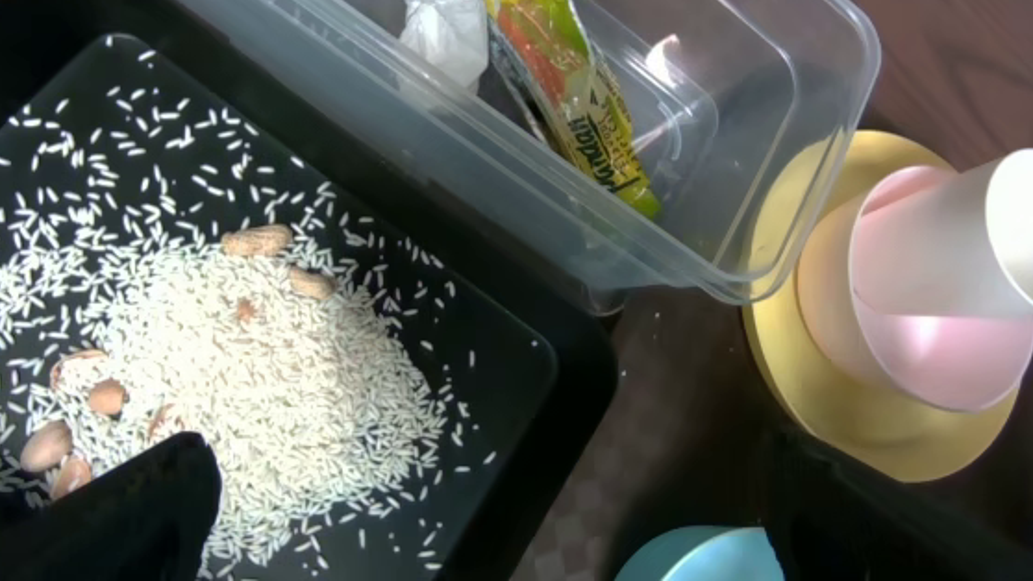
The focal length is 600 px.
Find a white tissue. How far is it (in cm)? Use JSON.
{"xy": [445, 34], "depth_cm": 25.4}
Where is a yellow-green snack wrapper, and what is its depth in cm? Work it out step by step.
Position in the image: (547, 61)
Opposite edges: (529, 118), (613, 76)
Apparent size = sqrt((613 - 529)**2 + (118 - 76)**2) = 94 px
Physical size ~ 4.5 cm
Distance from the camera = focal length * physical size / apparent size = 600 * 4.5 / 94 = 28.7 cm
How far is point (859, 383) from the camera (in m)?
0.32
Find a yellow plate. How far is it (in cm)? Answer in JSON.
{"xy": [917, 441], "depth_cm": 31.3}
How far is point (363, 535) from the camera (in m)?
0.24
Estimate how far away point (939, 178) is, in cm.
29.5
